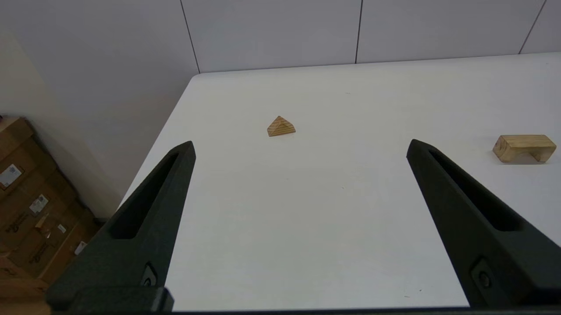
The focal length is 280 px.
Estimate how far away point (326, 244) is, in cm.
33.2
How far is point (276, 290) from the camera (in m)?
0.294
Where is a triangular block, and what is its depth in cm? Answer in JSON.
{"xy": [281, 127], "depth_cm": 49.7}
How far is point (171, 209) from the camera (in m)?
0.093
